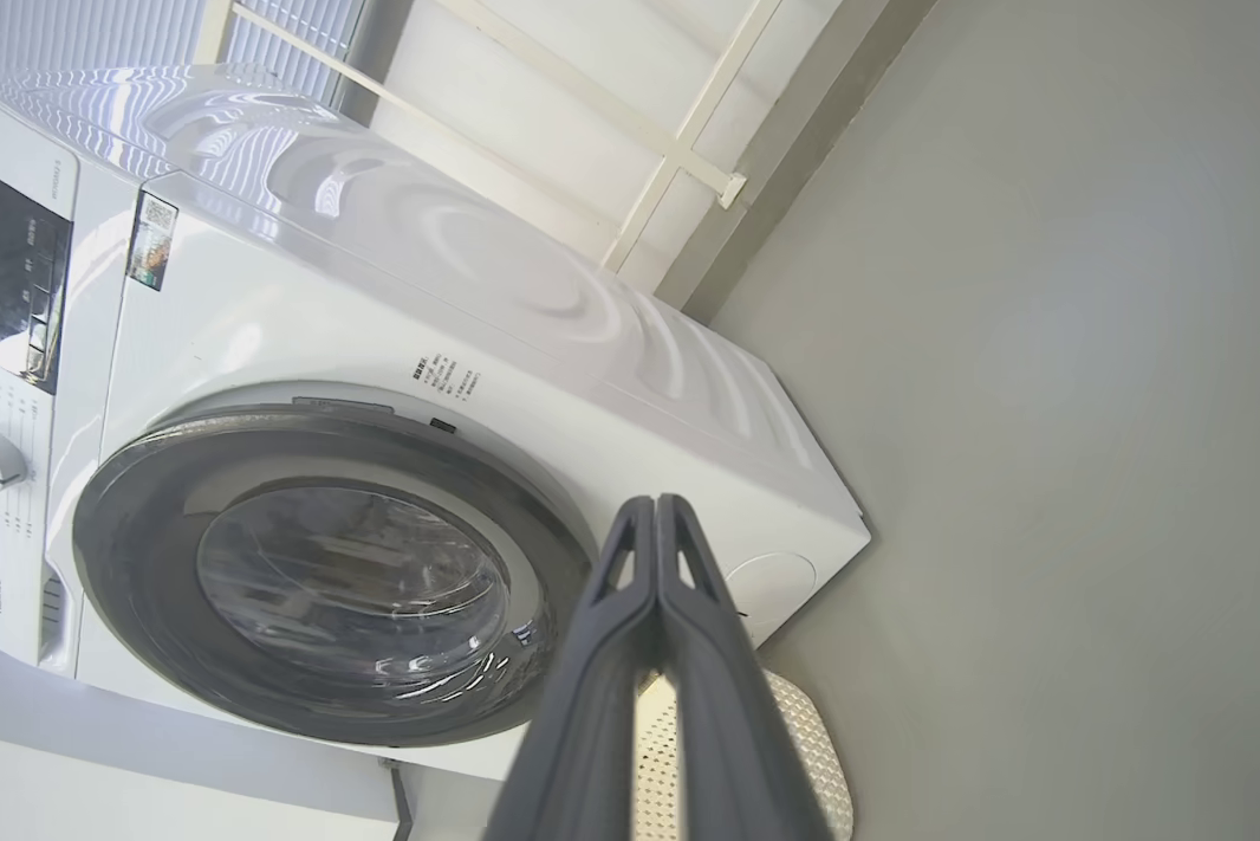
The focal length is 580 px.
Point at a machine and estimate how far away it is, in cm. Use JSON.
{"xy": [378, 301], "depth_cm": 40.0}
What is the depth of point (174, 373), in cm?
41.0
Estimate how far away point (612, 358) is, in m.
0.52
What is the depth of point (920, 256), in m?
0.73
